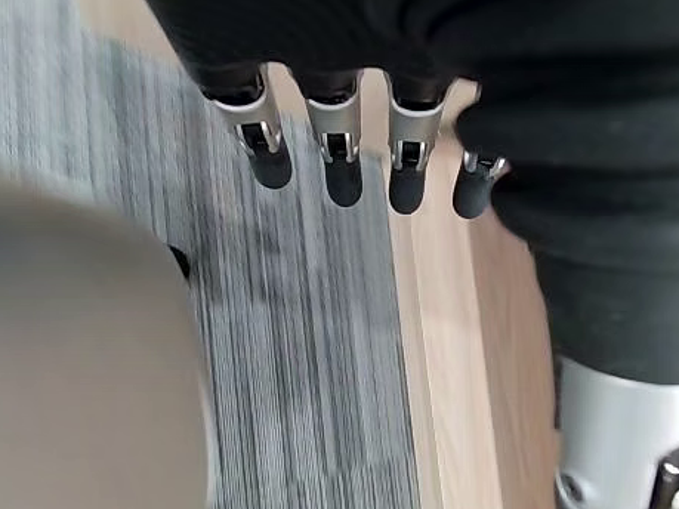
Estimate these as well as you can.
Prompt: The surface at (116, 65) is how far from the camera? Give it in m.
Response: roughly 0.628 m

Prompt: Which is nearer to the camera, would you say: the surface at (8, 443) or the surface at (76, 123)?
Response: the surface at (8, 443)

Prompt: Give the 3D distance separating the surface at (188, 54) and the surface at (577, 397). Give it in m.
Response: roughly 0.088 m

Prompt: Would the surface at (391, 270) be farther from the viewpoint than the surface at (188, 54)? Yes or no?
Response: yes

